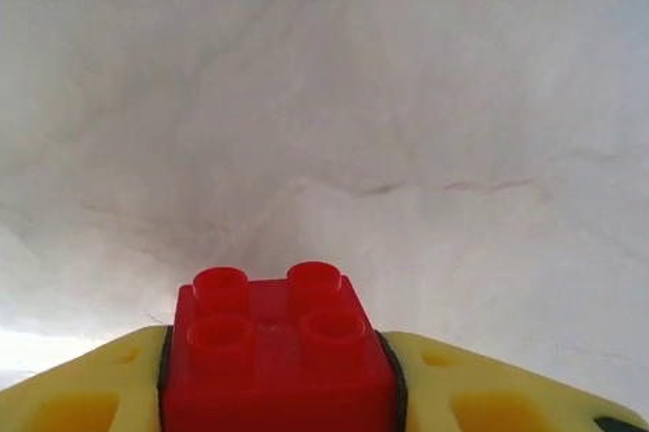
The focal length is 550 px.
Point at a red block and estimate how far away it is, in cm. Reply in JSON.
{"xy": [280, 394], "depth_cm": 6.3}
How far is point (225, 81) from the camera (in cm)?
13.3
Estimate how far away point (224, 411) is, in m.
0.064
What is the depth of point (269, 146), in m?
0.138
